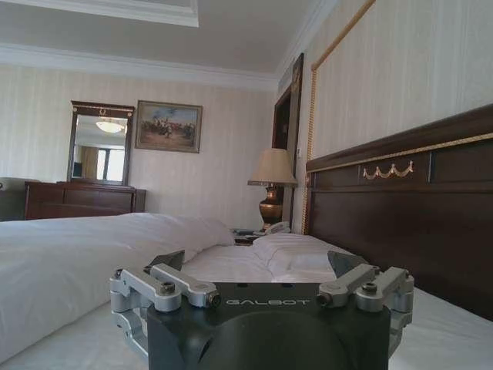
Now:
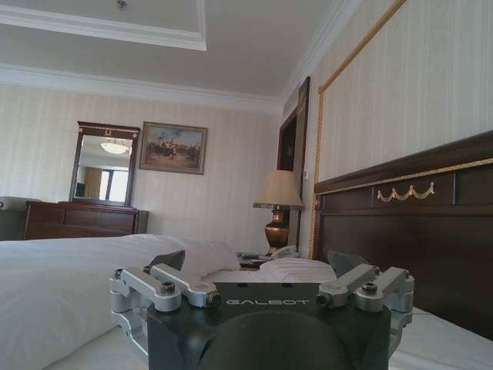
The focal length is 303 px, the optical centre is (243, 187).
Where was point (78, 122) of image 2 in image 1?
[72, 102]
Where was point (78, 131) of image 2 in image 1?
[73, 111]
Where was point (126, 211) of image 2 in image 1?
[124, 190]
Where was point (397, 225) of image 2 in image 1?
[379, 201]
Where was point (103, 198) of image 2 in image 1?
[101, 177]
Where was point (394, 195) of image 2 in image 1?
[378, 173]
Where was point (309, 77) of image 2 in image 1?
[303, 53]
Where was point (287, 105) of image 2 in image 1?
[282, 82]
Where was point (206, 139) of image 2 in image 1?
[201, 117]
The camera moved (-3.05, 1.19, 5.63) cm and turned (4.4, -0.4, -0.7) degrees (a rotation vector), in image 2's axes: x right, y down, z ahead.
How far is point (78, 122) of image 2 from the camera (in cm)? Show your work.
Match in image 1: (72, 102)
Lens distortion: small
Without the rotation = (72, 102) rotated by (-4.4, 0.4, 0.7) degrees = (79, 125)
Shift in y = 125 − 122 = 3 px, too small to triangulate
Depth ≈ 351.1 cm
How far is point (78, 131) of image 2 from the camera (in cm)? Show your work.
Match in image 1: (73, 111)
Lens distortion: small
Without the rotation = (73, 111) rotated by (-4.4, 0.4, 0.7) degrees = (79, 134)
Shift in y = 134 − 131 = 3 px, too small to triangulate
Depth ≈ 352.7 cm
